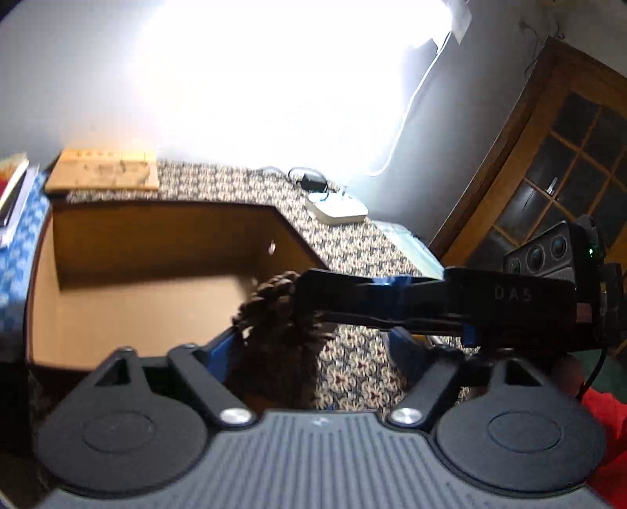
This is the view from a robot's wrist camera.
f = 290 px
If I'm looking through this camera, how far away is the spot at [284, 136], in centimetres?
77.3cm from the camera.

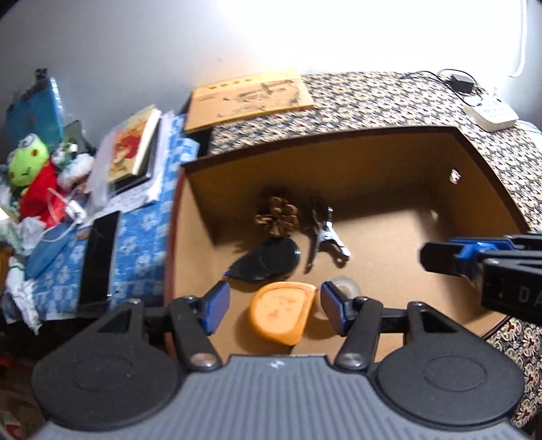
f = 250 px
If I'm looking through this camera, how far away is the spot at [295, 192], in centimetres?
28.6cm from the camera.

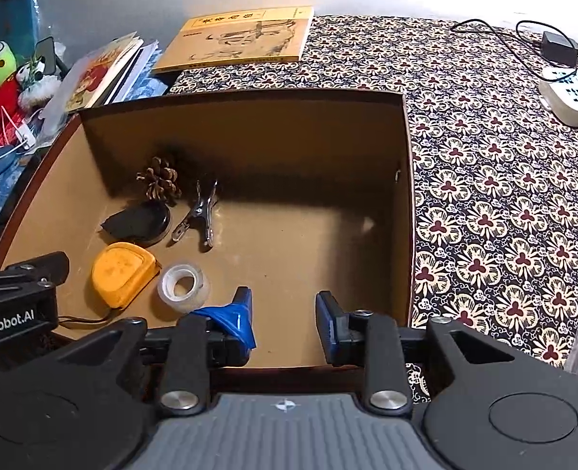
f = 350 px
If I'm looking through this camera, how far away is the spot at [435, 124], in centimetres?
37.5cm from the camera.

